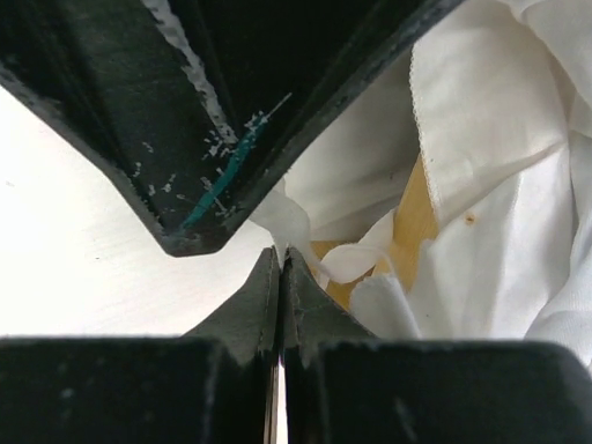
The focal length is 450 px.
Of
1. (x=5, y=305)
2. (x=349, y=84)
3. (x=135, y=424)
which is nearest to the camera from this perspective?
(x=135, y=424)

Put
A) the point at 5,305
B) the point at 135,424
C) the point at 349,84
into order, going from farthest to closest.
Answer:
the point at 5,305, the point at 349,84, the point at 135,424

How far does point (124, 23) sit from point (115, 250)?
0.13 m

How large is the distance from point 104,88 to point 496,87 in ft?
0.25

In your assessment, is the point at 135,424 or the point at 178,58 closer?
the point at 135,424

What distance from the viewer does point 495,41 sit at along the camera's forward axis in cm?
9.3

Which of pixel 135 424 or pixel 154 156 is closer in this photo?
pixel 135 424

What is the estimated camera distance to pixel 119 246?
6.96 inches

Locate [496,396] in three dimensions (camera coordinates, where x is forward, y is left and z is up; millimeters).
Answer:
(32, -14, -12)

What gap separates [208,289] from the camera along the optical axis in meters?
0.20

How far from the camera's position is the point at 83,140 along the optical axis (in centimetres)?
7.0

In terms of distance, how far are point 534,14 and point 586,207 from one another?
1.57 inches

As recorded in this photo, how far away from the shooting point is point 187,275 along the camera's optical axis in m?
0.20

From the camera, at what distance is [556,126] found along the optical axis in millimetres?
92

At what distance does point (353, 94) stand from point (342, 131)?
131 millimetres

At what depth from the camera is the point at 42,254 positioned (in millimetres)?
165

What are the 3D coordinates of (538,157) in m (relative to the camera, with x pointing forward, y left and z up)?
(0.094, -0.050, 0.013)

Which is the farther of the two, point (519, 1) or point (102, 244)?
point (102, 244)

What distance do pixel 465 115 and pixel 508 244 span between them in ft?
0.10

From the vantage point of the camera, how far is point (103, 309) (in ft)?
0.62

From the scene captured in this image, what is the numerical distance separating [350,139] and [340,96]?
5.29 inches

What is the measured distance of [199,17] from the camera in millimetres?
59

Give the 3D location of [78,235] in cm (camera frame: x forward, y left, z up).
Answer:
(16.7, 8.2, -0.5)
